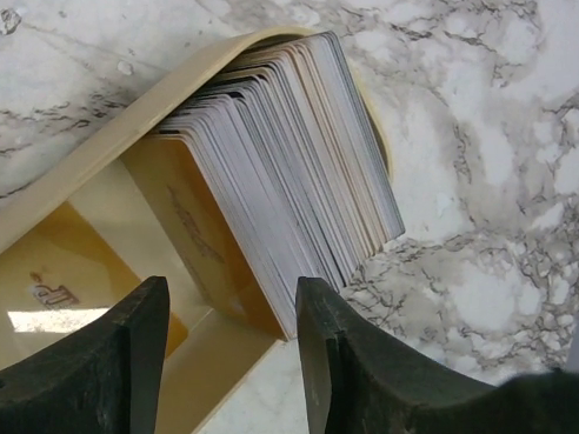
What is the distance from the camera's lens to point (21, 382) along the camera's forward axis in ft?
0.232

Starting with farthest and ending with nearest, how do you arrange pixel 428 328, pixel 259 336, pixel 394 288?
pixel 428 328, pixel 394 288, pixel 259 336

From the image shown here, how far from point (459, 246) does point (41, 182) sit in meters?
0.254

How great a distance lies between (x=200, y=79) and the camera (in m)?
0.155

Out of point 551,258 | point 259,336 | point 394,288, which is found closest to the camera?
point 259,336

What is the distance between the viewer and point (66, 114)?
0.180 m

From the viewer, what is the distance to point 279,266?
17.9cm

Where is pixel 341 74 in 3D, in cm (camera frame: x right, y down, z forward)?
(1.8, -4.9, 17.7)

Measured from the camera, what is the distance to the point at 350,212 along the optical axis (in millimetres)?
191

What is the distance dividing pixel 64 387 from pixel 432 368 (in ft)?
0.183

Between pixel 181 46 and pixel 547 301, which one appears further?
pixel 547 301

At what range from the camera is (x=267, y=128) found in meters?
0.165

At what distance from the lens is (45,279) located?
18.3cm

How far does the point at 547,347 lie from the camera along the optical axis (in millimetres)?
427

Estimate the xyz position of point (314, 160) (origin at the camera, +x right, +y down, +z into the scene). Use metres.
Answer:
(0.008, -0.019, 0.178)

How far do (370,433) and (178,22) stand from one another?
0.176 m

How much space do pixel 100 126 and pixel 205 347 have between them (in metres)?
0.100

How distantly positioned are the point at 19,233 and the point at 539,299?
0.381 meters

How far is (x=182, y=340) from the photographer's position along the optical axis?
0.220m

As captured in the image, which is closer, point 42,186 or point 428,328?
point 42,186

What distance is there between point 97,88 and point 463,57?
8.22 inches

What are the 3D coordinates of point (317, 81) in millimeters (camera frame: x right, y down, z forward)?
(9, -45, 172)
